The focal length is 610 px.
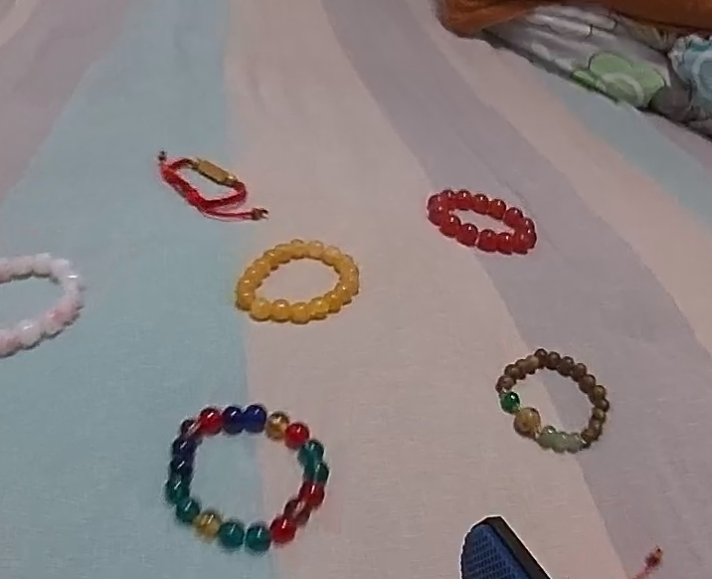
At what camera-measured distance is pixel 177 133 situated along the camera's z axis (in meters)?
0.46

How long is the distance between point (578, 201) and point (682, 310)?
13.8 cm

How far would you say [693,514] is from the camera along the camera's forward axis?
25.3 cm

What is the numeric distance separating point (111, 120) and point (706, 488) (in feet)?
1.63

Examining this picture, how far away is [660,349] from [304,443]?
240mm

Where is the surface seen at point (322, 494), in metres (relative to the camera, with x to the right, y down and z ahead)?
(-0.011, 0.078, 0.224)

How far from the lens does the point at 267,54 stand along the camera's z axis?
2.217ft

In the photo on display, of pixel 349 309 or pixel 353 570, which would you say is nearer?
pixel 353 570

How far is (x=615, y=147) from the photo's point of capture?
0.65m

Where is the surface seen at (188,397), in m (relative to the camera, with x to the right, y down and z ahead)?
(-0.071, 0.046, 0.250)

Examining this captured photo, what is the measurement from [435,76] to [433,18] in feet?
0.94

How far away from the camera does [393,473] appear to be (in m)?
0.24

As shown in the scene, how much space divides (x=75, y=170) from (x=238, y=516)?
0.29 m

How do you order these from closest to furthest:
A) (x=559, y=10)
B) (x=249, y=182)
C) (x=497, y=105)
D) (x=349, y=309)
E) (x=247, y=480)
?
1. (x=247, y=480)
2. (x=349, y=309)
3. (x=249, y=182)
4. (x=497, y=105)
5. (x=559, y=10)

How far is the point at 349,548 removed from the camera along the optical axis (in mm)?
211

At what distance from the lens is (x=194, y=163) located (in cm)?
41.6

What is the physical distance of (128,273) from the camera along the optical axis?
0.31 meters

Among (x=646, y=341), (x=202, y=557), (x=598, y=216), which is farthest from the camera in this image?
(x=598, y=216)

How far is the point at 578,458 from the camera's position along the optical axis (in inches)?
10.51

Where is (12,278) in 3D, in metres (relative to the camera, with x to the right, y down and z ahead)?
(-0.178, -0.010, 0.285)

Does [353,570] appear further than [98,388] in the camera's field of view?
No

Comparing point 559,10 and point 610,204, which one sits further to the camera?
point 559,10
